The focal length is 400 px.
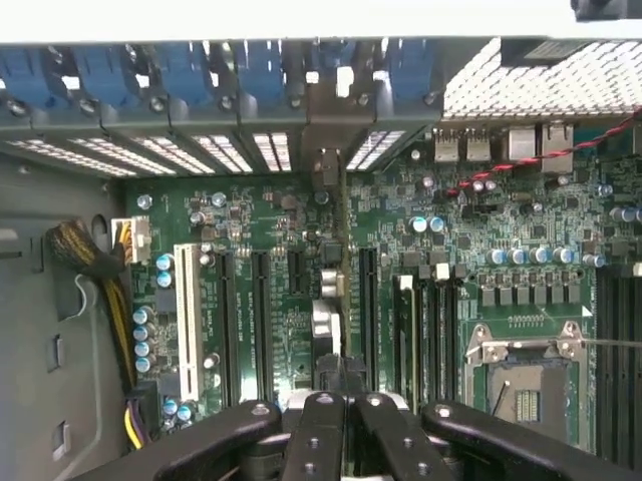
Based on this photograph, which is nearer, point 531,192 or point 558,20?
point 558,20

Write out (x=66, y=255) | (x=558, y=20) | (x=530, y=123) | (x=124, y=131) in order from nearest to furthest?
(x=558, y=20) < (x=124, y=131) < (x=66, y=255) < (x=530, y=123)

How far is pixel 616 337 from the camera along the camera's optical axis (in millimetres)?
235

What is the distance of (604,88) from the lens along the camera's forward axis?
158 millimetres

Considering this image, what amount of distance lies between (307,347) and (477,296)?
0.343 feet

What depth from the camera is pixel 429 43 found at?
99mm

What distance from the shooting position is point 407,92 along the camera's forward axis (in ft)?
0.366

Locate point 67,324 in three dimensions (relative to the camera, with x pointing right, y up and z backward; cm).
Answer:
(-11.3, -3.5, -17.6)

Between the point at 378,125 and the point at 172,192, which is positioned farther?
the point at 172,192

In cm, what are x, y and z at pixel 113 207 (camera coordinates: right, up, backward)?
(-11.5, 2.1, -21.8)

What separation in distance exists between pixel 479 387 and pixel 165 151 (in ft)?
0.697

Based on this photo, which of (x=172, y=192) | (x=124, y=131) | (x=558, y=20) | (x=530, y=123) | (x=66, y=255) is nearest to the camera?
(x=558, y=20)

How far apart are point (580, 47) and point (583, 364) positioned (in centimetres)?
21.3

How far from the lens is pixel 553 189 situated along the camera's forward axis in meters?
0.231

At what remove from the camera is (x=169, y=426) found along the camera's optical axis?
0.219 m

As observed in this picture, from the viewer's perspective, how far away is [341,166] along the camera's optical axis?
189 mm

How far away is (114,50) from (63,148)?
0.058 metres

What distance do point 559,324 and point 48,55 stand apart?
0.888 ft

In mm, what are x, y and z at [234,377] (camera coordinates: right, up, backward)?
(-49, -76, -226)

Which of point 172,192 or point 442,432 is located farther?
point 172,192

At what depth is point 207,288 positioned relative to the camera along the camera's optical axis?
8.83 inches

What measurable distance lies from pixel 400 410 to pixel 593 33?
0.098 m

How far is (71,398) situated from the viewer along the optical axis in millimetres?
177
